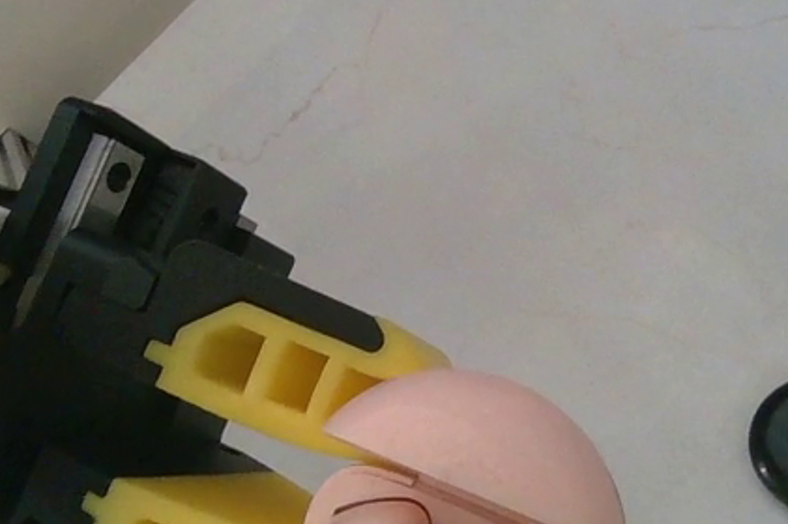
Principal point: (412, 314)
[request] I need the 3D location of the lid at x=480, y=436 in the camera's coordinate frame (x right, y down, z forward). What is it in metres?
[reply] (0.009, 0.016, 0.099)
